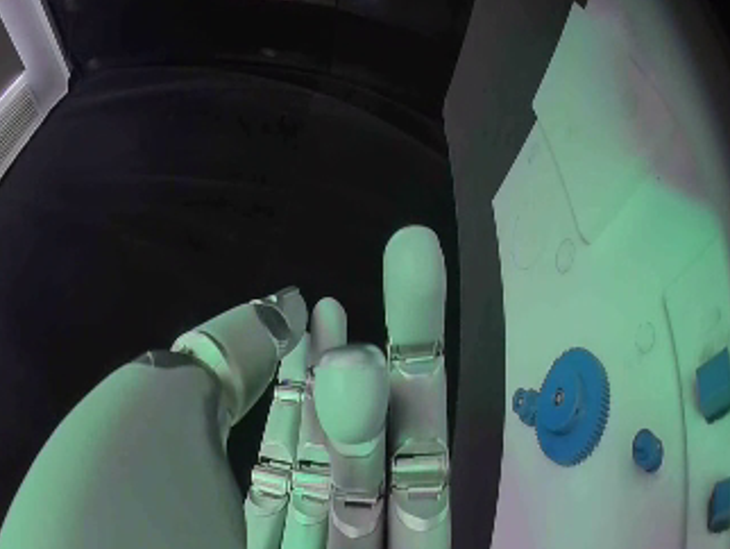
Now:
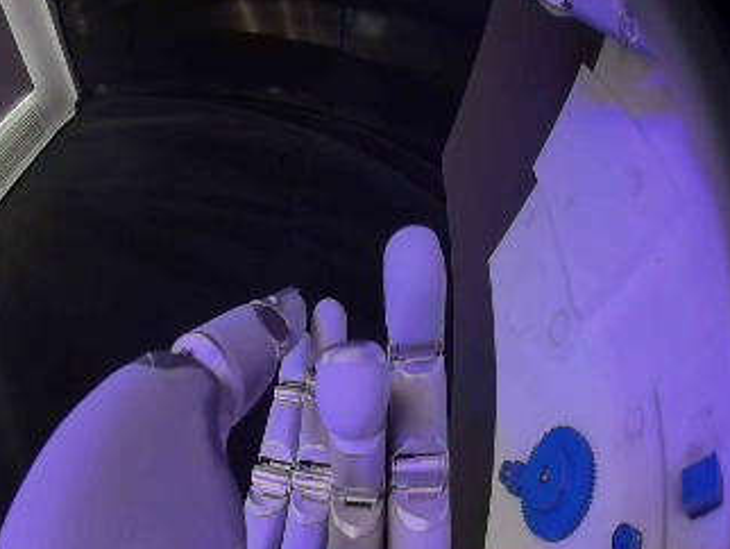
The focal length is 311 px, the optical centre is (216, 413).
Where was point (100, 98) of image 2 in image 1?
[93, 73]
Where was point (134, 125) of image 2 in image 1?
[129, 98]
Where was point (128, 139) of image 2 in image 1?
[123, 112]
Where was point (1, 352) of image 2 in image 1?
[5, 332]
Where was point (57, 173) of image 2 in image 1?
[53, 152]
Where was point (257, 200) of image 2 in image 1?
[256, 161]
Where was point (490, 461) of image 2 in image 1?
[502, 392]
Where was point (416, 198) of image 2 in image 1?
[416, 153]
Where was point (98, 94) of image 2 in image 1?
[90, 69]
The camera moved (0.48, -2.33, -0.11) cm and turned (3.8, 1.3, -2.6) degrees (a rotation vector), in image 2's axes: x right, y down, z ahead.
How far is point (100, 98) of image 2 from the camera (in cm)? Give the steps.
Same point in image 1: (93, 73)
Lens distortion: too large to triangulate
Depth by eye: about 111.4 cm
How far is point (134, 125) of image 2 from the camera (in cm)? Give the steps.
Same point in image 1: (129, 98)
Lens distortion: too large to triangulate
Depth by eye: about 96.8 cm
